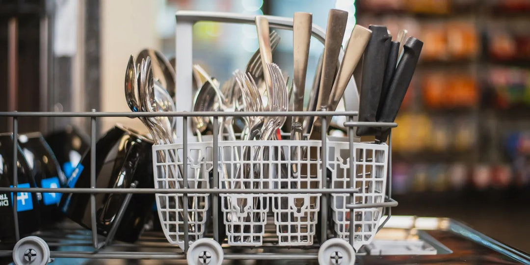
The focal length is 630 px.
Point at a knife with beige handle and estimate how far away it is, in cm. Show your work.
Position in the image: (325, 82)
Edges: (303, 187), (339, 11)
Span in the image = sqrt((339 - 303)^2 + (187 - 11)^2) = 180 px
True span: about 18.5 cm
Distance from the camera = focal length * true span / span in the image = 630 * 18.5 / 180 = 64.8 cm
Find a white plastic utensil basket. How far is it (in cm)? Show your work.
Position in the image: (275, 177)
Edges: (157, 188), (384, 188)
Span in the image = 384 - 157 = 227 px
True span: about 22.9 cm
Distance from the camera = focal length * true span / span in the image = 630 * 22.9 / 227 = 63.6 cm
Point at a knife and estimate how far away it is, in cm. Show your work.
Position in the image: (300, 74)
Edges: (295, 174), (303, 12)
Span in the image = sqrt((303 - 295)^2 + (174 - 12)^2) = 162 px
True span: about 16.8 cm
Distance from the camera = focal length * true span / span in the image = 630 * 16.8 / 162 = 65.3 cm
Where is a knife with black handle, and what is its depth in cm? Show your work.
Position in the image: (372, 77)
Edges: (363, 135), (380, 26)
Span in the image = sqrt((380 - 363)^2 + (135 - 26)^2) = 110 px
True span: about 11.1 cm
Distance from the camera = focal length * true span / span in the image = 630 * 11.1 / 110 = 63.6 cm
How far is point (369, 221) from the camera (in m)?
0.629
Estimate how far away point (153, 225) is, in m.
0.799
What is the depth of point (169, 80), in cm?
83.0
